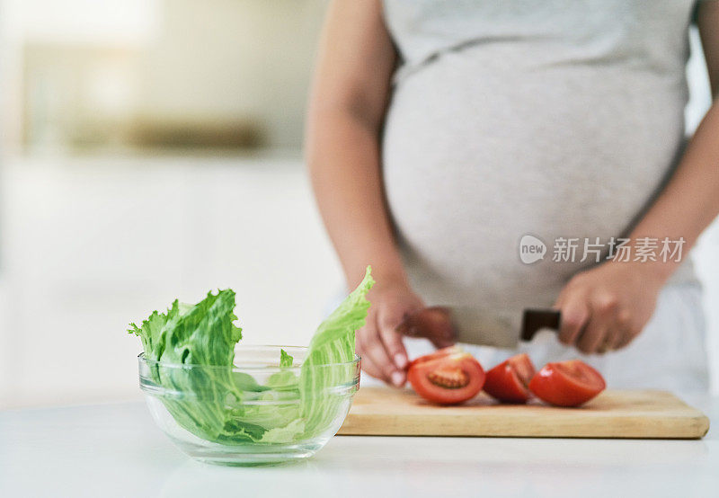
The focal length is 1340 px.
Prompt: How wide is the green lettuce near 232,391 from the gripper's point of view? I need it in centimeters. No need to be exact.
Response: 14 centimetres

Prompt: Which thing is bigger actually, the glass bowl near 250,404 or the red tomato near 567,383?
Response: the glass bowl

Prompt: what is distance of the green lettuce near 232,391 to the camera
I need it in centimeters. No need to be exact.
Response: 93 centimetres

